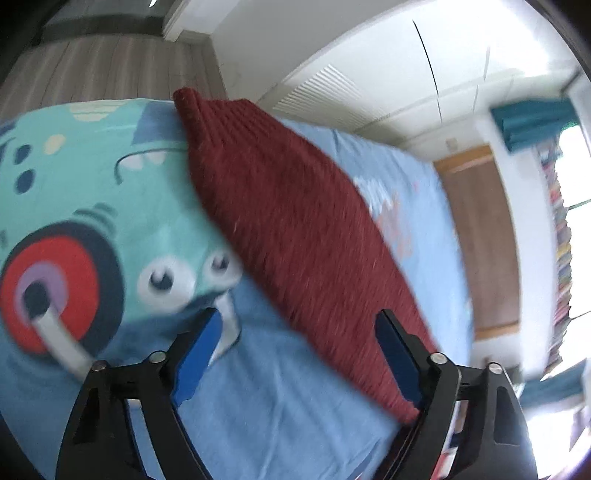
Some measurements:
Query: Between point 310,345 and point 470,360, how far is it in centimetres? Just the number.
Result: 236.9
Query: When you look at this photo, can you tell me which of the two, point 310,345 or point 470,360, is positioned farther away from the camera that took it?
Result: point 470,360
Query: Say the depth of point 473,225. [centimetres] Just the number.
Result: 132.3
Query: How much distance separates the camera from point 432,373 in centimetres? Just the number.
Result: 6.1
